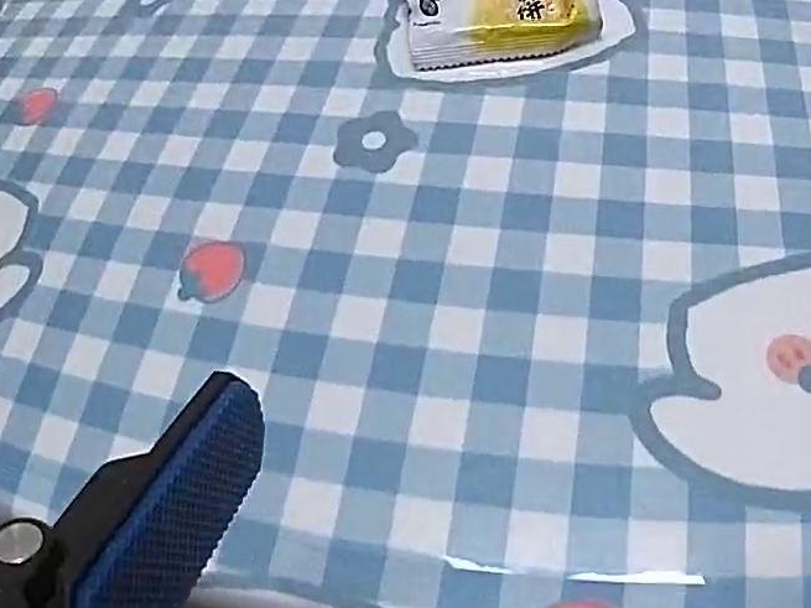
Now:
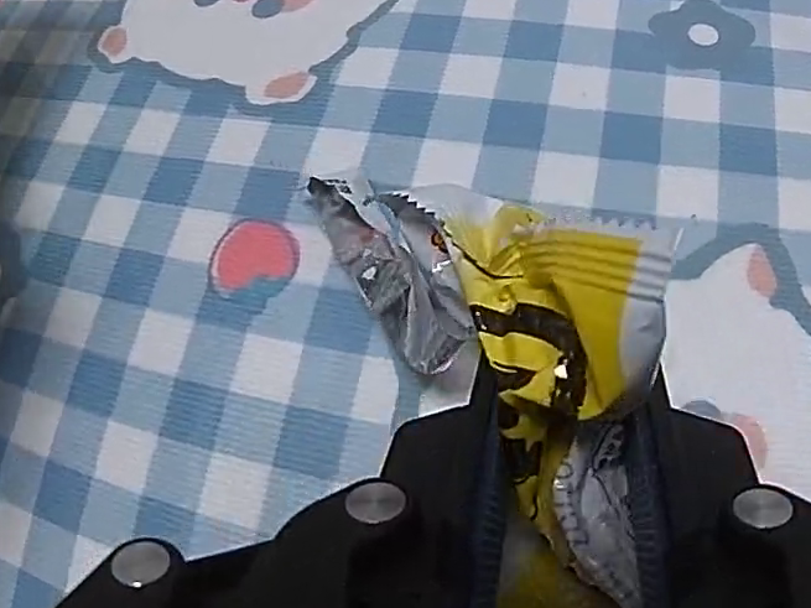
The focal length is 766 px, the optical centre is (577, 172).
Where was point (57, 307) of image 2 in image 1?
[196, 2]
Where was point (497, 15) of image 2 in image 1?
out of view
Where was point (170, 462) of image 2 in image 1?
[262, 44]
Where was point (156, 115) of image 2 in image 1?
out of view
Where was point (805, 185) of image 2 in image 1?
out of view
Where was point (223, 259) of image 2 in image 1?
out of view
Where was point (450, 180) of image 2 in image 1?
out of view
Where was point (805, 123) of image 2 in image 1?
out of view
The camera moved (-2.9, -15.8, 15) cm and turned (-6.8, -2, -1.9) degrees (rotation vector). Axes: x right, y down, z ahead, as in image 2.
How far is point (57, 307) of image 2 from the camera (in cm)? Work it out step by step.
In image 1: (196, 2)
Lens distortion: too large to triangulate
Estimated depth ≈ 16.3 cm
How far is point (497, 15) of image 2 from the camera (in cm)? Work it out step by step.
In image 1: out of view, so can't triangulate
Estimated depth ≈ 21.8 cm
